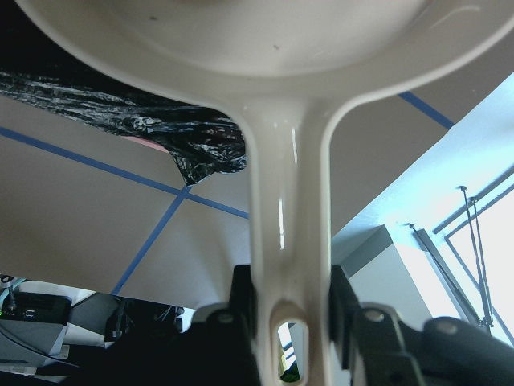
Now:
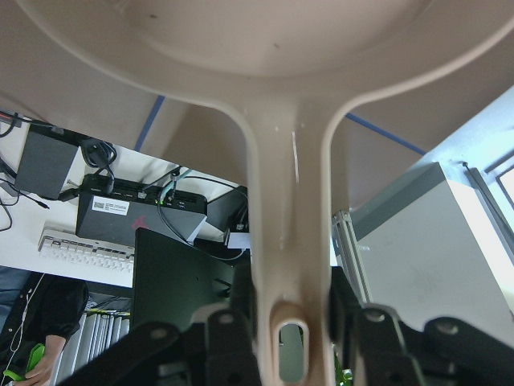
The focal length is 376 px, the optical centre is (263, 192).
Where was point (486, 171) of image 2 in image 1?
[434, 232]
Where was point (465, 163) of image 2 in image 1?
[412, 225]
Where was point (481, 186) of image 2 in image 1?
[429, 249]
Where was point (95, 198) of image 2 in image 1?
out of view
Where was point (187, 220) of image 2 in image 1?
[42, 332]
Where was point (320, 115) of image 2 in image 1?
moved
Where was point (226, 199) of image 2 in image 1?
[97, 301]
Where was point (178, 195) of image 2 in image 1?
[27, 299]
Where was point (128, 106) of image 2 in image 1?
out of view
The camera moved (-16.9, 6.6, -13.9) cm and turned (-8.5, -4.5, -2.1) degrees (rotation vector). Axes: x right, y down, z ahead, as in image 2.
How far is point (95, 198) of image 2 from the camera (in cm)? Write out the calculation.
Match in image 1: out of view, so can't triangulate
Depth by eye ≈ 78.6 cm
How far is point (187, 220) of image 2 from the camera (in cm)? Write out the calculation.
Match in image 1: (42, 332)
Lens distortion: small
Corrected for the turn = (42, 332) rotated by (8.5, 4.5, 2.1) degrees = (84, 260)
Disparity in x = 84 − 187 = -103 px
Pixels from centre = 84 − 263 = -179 px
Depth = (focal length × move right − pixels from centre × move ahead) / disparity = (376 × (-16.9) − (-179) × (-13.9)) / (-103) = (-6354.4 − 2488.1) / (-103) = -8842.5 / (-103) = 85.8 cm
